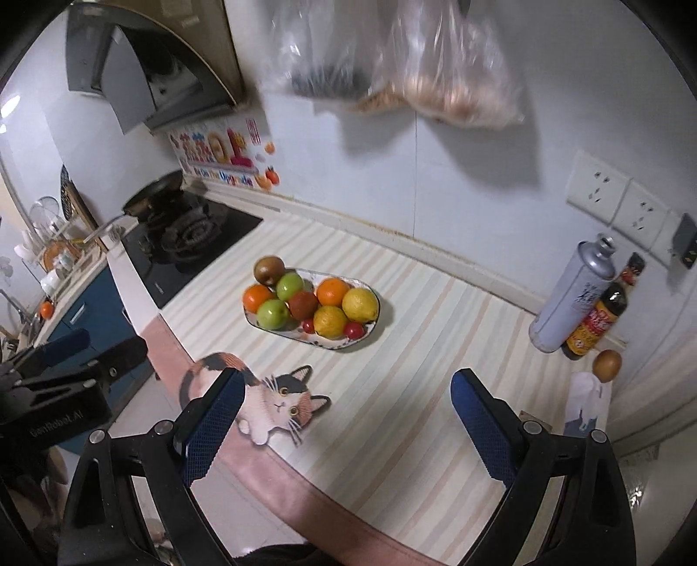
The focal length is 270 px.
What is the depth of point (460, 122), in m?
0.25
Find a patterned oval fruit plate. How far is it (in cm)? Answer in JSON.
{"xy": [291, 331], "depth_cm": 49.6}
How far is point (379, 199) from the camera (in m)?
0.55
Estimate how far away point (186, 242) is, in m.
0.71
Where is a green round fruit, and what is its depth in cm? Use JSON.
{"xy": [272, 315], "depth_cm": 46.2}
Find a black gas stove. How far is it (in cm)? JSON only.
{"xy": [192, 230], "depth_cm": 76.2}
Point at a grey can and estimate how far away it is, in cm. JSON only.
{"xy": [548, 331], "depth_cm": 37.8}
